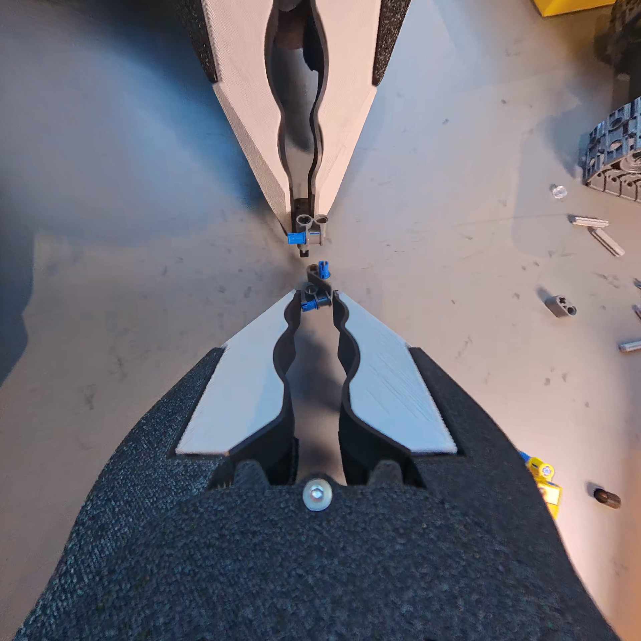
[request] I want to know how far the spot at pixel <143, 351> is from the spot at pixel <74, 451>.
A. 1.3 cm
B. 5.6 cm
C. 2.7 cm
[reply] B. 5.6 cm
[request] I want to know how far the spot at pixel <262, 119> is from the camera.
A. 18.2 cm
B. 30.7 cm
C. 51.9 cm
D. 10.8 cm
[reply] D. 10.8 cm
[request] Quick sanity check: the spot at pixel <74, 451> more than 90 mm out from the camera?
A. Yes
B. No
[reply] A. Yes
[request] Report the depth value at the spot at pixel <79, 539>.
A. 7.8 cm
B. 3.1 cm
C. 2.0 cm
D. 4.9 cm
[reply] D. 4.9 cm
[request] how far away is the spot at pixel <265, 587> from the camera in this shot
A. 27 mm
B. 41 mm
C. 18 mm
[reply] B. 41 mm
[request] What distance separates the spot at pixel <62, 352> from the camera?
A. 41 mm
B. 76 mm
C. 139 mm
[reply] C. 139 mm
